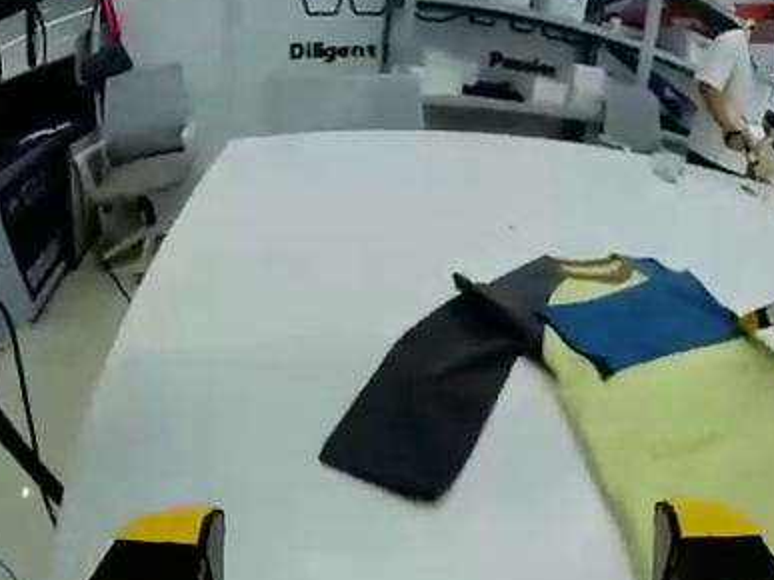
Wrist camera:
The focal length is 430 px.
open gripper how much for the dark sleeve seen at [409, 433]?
0.090 metres.
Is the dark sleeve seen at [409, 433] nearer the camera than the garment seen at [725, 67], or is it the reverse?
The dark sleeve.
